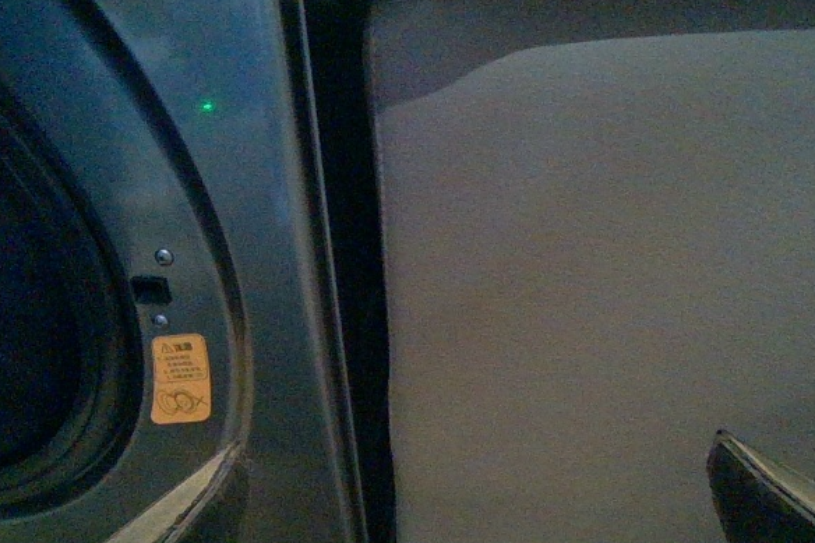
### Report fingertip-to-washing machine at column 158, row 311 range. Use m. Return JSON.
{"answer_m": 0.230}

